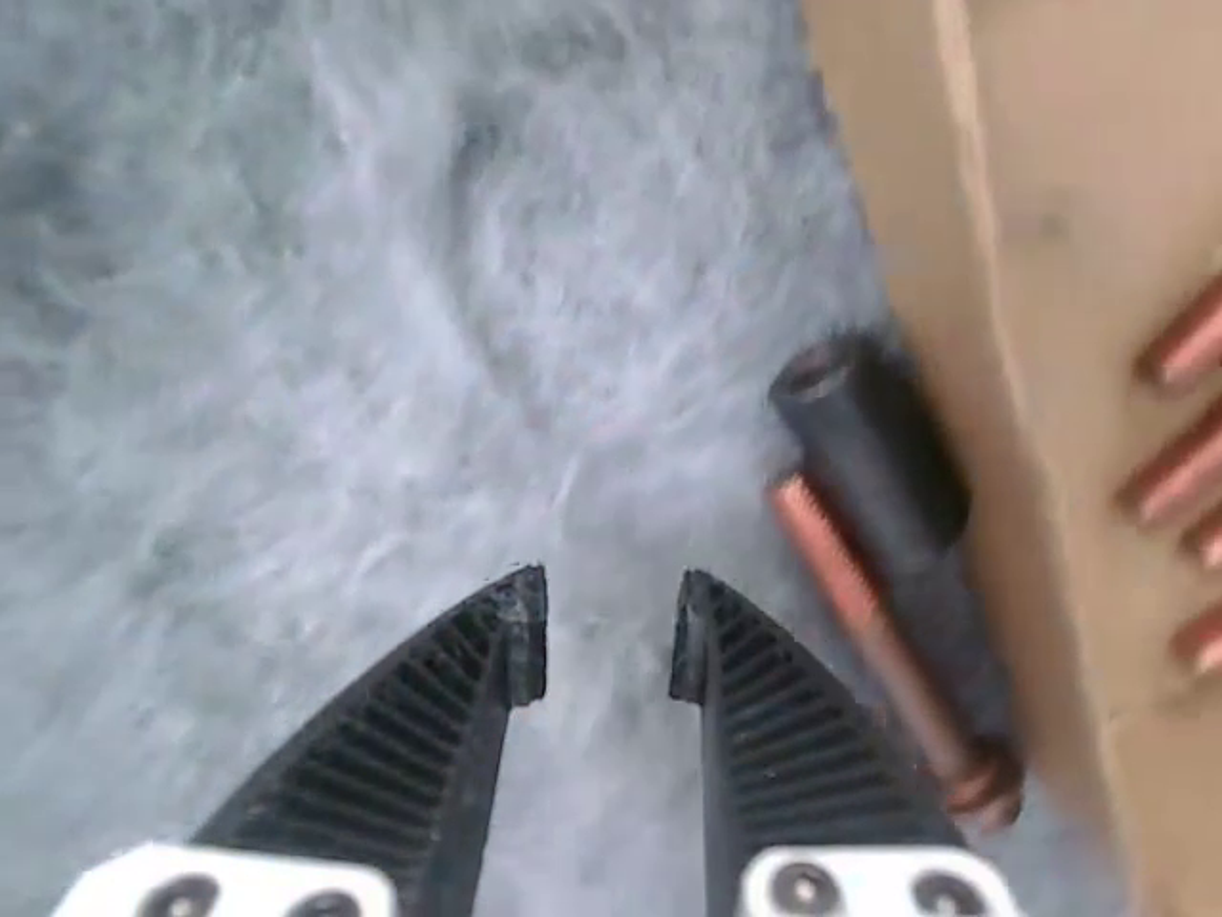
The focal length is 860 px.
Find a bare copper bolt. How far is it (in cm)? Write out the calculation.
Position in the image: (978, 772)
Opposite edges: (781, 484), (1008, 825)
Apparent span = √((1008 − 781)² + (825 − 484)²) = 410 px
True span ≈ 7.4 cm
Depth = focal length × true span ÷ apparent span = 860 × 7.4 ÷ 410 = 15.5 cm
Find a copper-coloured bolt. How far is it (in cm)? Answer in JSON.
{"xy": [1186, 469], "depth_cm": 14.6}
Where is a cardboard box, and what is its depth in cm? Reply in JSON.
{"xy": [1033, 142], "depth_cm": 13.9}
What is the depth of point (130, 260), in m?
0.128
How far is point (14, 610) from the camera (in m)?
0.137
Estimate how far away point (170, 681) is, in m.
0.143
